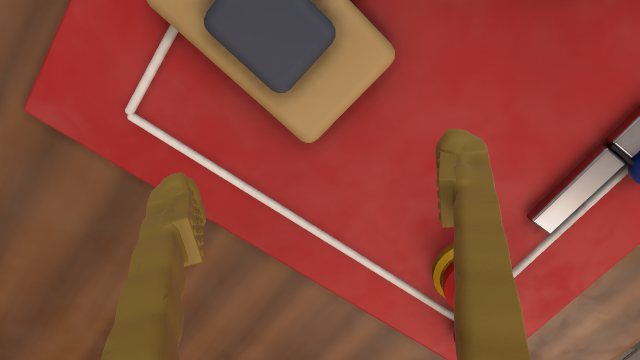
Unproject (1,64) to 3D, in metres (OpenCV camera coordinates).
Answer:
(-0.208, -0.075, 0.271)

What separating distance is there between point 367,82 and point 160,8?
4.85 inches

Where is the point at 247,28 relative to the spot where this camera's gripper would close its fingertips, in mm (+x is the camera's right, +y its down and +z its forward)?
(-37, -79, 44)

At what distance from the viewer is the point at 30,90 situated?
10.92 inches

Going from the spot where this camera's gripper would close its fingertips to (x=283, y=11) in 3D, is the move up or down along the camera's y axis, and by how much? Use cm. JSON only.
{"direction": "up", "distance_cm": 8.6}

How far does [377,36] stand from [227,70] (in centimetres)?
8.9

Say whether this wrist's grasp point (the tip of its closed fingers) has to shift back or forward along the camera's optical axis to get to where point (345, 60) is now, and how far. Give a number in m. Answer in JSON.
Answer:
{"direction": "forward", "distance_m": 0.066}

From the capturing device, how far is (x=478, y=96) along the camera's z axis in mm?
270

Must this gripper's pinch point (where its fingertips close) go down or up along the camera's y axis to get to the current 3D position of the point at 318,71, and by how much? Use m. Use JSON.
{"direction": "up", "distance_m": 0.062}

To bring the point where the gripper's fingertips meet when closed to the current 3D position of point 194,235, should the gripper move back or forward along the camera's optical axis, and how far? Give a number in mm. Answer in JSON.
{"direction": "back", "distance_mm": 33}

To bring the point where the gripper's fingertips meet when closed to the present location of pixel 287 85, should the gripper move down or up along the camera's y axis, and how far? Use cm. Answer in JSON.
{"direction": "up", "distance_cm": 5.2}

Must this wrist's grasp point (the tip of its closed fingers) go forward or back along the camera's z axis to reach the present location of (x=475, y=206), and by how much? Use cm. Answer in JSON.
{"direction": "back", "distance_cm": 5.9}

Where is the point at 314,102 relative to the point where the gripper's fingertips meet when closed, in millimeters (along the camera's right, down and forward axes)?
(-2, -46, 75)

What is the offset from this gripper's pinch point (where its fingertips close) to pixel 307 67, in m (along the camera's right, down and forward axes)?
(-0.006, -0.061, 0.055)

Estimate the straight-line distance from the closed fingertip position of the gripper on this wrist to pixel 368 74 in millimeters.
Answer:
97

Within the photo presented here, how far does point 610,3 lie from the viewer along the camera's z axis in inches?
9.77

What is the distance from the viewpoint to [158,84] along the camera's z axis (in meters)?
0.27

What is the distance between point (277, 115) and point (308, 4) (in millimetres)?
67

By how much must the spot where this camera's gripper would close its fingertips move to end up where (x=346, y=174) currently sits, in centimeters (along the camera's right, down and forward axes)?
(2.0, -0.3, 11.9)

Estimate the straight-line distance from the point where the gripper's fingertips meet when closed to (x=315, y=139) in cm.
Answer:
9.1
